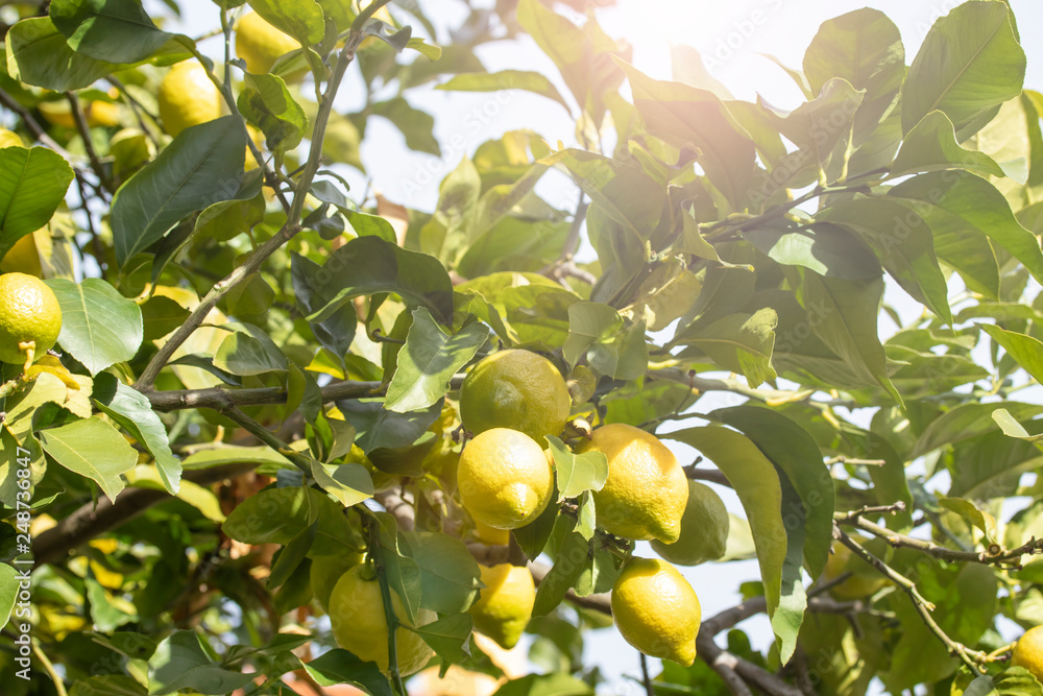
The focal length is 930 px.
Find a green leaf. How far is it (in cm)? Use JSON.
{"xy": [751, 496], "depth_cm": 56.5}
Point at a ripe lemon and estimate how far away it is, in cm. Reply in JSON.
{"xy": [638, 484], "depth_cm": 50.5}
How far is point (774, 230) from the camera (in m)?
0.568
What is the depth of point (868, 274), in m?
0.544
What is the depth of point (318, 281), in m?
0.582
